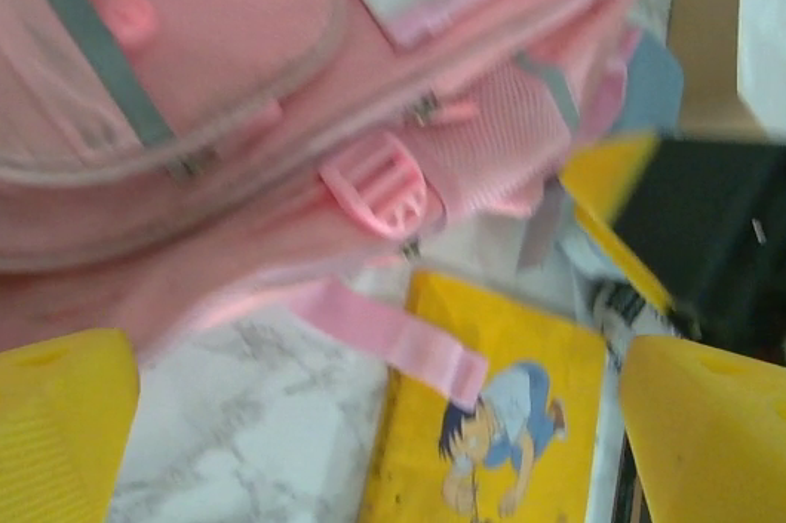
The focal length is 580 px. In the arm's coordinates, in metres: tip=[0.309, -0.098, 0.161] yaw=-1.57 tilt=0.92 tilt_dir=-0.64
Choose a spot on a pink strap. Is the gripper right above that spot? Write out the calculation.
Pink strap: at (392, 334)
Where the gripper would land: (190, 328)
Offset right in the image: about 0.120 m
Offset up in the image: about -0.011 m
Image right, in the arm's axes = (cos(yaw), sin(yaw)) = (cos(-1.57), sin(-1.57)) = (0.001, -1.000)
Image up, in the arm's axes = (-sin(yaw), cos(yaw)) = (1.000, 0.001)
Move = offset right * image right + offset up * image up = 0.120 * (0.001, -1.000) + (-0.011) * (1.000, 0.001) = (-0.011, -0.120) m
Target = tip + move = (0.309, -0.098) + (-0.011, -0.120) = (0.298, -0.218) m
Distance to move = sqrt((-0.011)^2 + (-0.120)^2) = 0.121 m
Lined up (within 0.02 m)? 0.121 >= 0.02, so no
